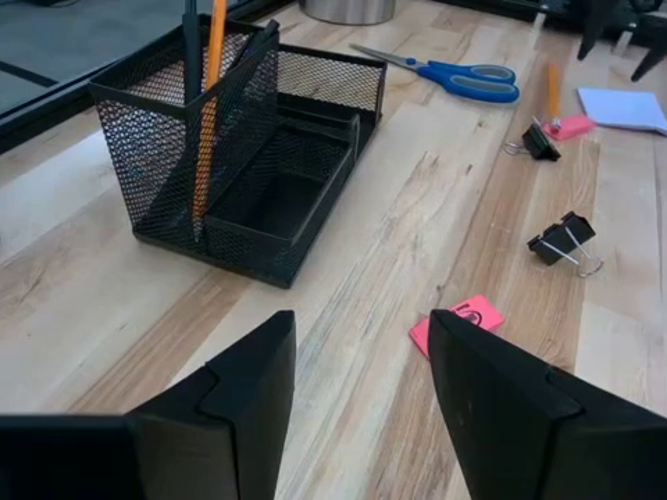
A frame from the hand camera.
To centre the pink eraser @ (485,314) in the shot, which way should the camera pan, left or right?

Right

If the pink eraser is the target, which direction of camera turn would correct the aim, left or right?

Right

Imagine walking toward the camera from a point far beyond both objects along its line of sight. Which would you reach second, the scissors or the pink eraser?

The pink eraser

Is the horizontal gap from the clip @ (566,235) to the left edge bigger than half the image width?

Yes

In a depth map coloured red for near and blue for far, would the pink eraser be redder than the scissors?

Yes

